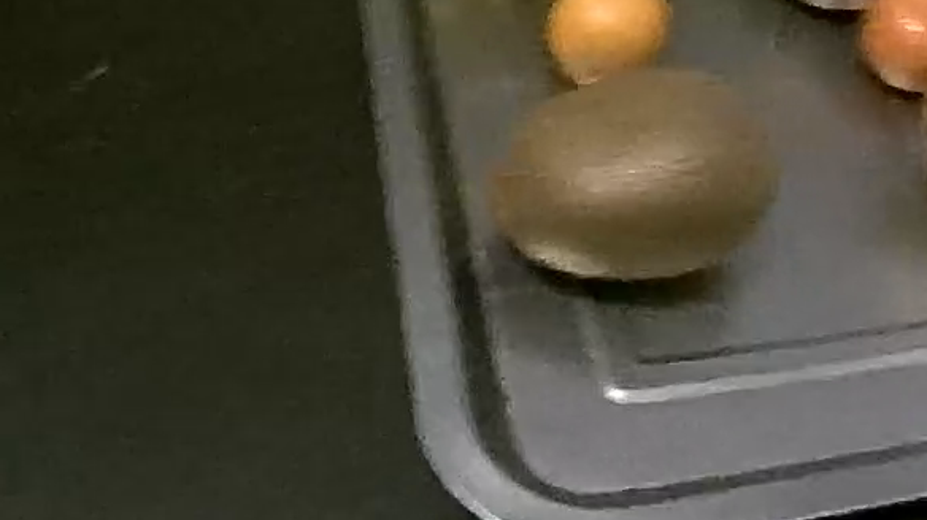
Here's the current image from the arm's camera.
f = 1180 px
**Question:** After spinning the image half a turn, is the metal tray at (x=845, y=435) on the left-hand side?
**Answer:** Yes.

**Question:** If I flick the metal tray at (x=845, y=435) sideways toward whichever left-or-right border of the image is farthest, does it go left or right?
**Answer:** Left.

